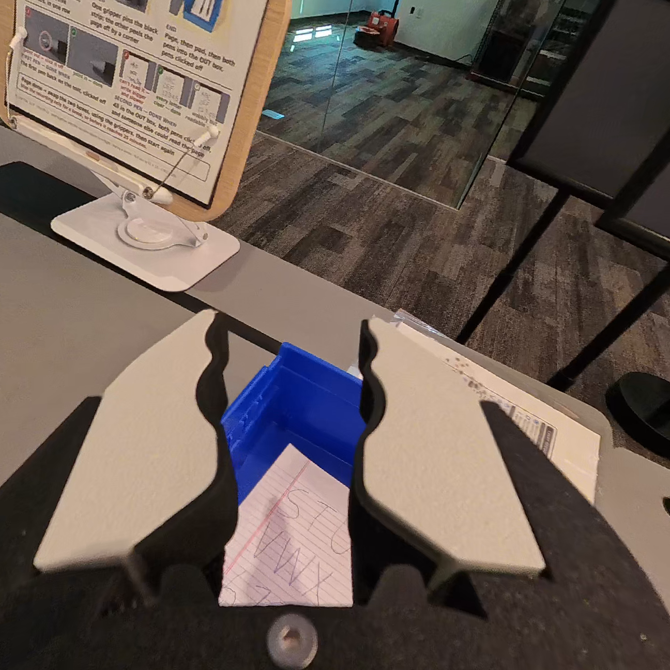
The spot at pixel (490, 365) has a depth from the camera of 23 inches.
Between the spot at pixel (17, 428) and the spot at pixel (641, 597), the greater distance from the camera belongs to the spot at pixel (17, 428).
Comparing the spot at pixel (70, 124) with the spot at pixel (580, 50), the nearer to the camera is the spot at pixel (70, 124).
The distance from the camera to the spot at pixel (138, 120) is 16 inches.
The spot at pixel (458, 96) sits 199 inches from the camera.
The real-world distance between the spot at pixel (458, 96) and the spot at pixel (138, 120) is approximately 216 inches.
